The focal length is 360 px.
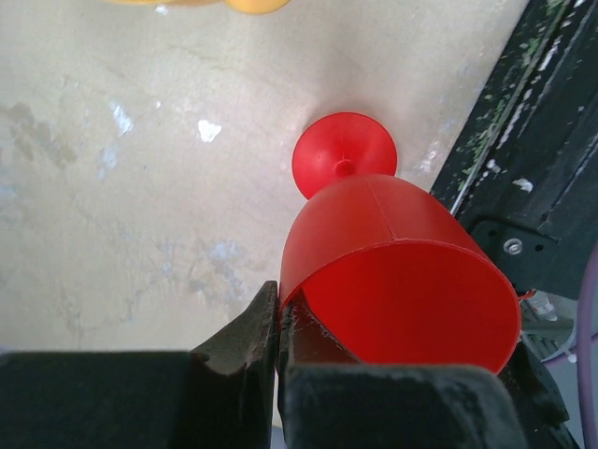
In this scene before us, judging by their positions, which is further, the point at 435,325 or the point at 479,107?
the point at 479,107

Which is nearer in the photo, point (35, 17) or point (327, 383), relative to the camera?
point (327, 383)

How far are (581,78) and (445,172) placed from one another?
0.10 meters

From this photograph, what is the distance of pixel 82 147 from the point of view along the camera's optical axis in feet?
0.98

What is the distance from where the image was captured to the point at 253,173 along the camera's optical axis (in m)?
0.30

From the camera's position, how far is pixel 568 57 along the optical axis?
9.13 inches

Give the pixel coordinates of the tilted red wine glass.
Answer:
(402, 253)

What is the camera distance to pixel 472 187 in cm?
28.1

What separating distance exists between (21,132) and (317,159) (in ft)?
0.82

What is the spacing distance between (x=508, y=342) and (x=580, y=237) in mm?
222

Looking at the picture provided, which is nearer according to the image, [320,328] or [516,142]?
[320,328]

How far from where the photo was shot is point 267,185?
0.983 ft

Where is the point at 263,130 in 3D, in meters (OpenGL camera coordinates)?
(-0.031, 0.074, -0.278)

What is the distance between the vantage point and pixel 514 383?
0.21 metres

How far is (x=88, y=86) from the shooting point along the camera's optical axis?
0.27 meters

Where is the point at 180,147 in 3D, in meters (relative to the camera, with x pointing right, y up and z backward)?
(-0.099, 0.064, -0.291)

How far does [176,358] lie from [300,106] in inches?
10.02

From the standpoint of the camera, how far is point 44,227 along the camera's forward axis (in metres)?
0.34
